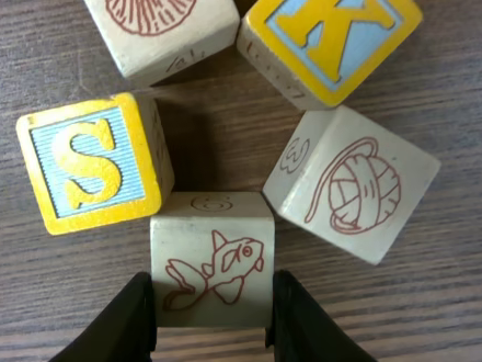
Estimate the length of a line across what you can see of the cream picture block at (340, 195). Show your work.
True size: about 3.0 cm
Opposite edges: (318, 235), (380, 126)
Size in pixels = sqrt((380 - 318)^2 + (235 - 126)^2) = 125 px
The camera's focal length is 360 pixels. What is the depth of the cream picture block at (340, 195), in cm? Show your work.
Distance = focal length * true size / size in pixels = 360 * 3.0 / 125 = 8.6 cm
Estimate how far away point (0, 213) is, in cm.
11.7
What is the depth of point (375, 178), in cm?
8.5
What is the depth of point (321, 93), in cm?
8.2
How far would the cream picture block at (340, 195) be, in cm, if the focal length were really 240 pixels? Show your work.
Distance = focal length * true size / size in pixels = 240 * 3.0 / 125 = 5.8 cm
